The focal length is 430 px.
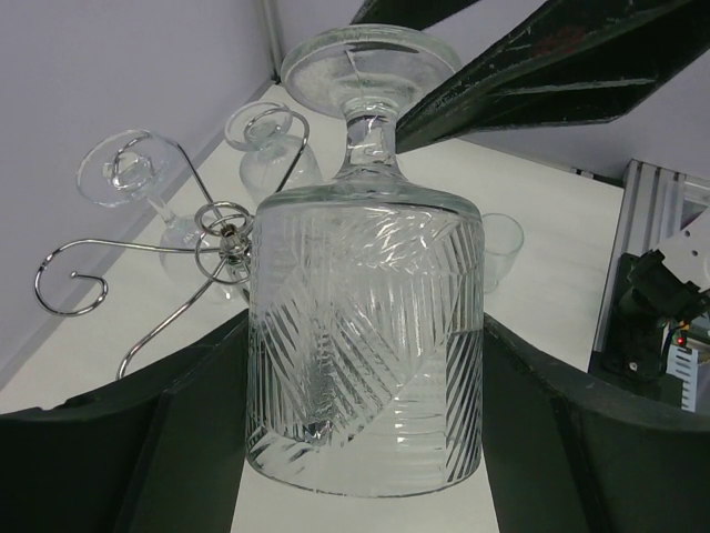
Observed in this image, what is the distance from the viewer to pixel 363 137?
12.8cm

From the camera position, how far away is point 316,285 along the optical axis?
10.3cm

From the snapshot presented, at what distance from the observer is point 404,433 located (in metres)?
0.10

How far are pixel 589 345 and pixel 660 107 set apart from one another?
1.317 ft

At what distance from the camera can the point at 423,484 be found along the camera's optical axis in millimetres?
102

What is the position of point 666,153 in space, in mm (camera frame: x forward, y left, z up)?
(730, -521, 193)

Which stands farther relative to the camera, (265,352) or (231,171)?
(231,171)

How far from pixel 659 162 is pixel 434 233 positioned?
83.3 cm

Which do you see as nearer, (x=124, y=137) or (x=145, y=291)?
(x=124, y=137)

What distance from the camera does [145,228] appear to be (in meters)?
0.72

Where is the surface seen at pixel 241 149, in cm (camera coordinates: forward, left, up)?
(34.4, 9.5, 9.4)

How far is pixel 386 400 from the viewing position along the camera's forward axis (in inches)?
3.96

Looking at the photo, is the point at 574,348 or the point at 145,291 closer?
the point at 574,348

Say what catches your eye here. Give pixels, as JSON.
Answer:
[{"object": "chrome wine glass rack", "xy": [222, 228]}]

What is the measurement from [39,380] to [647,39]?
727mm

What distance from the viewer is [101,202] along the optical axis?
30.6 centimetres

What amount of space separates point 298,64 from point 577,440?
0.11 m

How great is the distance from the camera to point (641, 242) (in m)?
0.67
